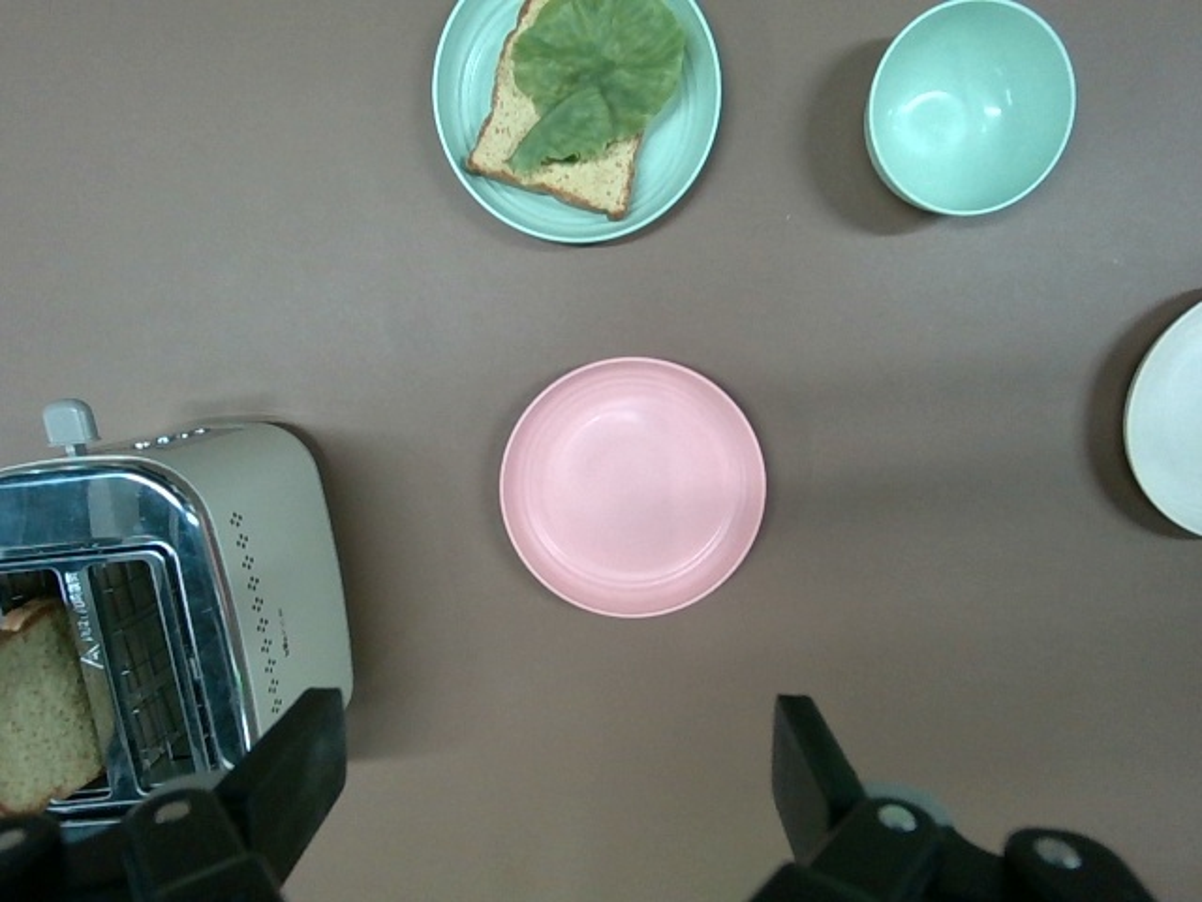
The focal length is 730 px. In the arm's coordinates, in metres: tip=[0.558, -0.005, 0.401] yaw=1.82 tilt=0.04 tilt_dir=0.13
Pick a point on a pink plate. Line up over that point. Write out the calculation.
Pink plate: pixel (631, 468)
Going straight down, the gripper lands at: (596, 472)
Error right in the image ~ 0.027 m
Error up in the image ~ 0.002 m
Image right, in the arm's axes = (cos(yaw), sin(yaw)) = (cos(1.82), sin(1.82)) = (-0.247, 0.969)
Image up, in the arm's axes = (-sin(yaw), cos(yaw)) = (-0.969, -0.247)
Move = error right * image right + error up * image up = 0.027 * (-0.247, 0.969) + 0.002 * (-0.969, -0.247) = (-0.009, 0.026) m
New position = tip + move = (0.558, -0.005) + (-0.009, 0.026) = (0.549, 0.021) m
Distance to move = sqrt((-0.009)**2 + 0.026**2) = 0.028 m
Lined up to begin with (within 0.02 m)? 0.028 >= 0.02, so no
